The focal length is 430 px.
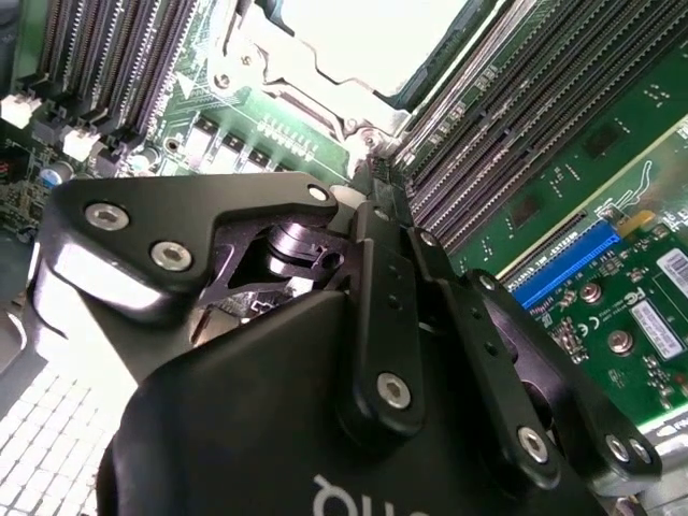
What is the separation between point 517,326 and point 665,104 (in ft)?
0.228

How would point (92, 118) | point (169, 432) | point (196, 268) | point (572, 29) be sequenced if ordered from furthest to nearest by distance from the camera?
point (92, 118) > point (572, 29) > point (196, 268) > point (169, 432)

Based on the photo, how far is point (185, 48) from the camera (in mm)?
134

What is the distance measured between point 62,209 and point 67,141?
86 mm

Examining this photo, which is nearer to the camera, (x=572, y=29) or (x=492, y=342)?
(x=492, y=342)

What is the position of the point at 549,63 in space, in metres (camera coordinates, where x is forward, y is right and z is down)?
(0.125, 0.062, -0.057)

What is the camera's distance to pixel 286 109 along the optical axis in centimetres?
14.2

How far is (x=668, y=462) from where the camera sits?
0.215 metres

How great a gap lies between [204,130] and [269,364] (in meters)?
0.102

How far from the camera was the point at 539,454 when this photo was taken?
0.071 m

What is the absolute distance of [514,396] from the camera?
8.0cm

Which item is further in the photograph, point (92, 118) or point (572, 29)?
point (92, 118)

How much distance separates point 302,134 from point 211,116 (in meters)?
0.032

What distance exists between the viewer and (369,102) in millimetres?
133

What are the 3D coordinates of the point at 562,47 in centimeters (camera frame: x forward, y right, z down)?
(12.3, 6.4, -6.1)

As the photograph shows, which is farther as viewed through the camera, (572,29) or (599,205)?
(599,205)

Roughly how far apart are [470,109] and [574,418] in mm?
93

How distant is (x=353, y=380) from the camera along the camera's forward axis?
67mm

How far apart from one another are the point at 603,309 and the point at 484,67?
0.087 meters

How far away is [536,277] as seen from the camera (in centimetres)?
17.2

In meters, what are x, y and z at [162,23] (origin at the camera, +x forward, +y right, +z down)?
(0.130, -0.055, -0.072)

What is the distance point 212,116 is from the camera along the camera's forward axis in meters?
0.147

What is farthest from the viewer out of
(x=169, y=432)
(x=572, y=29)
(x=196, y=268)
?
(x=572, y=29)
